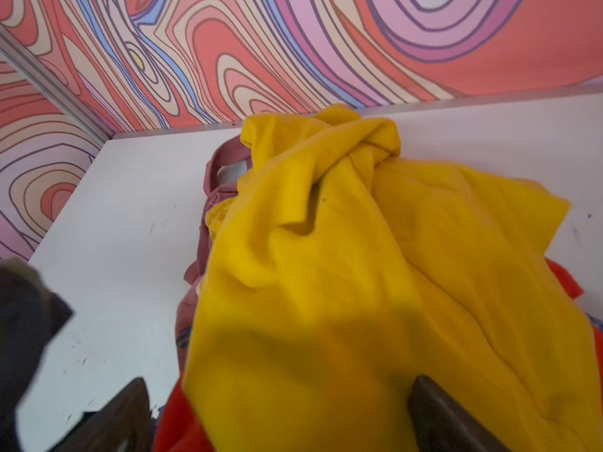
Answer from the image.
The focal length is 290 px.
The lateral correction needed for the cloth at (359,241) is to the right.
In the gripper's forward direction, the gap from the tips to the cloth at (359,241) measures 4 cm.
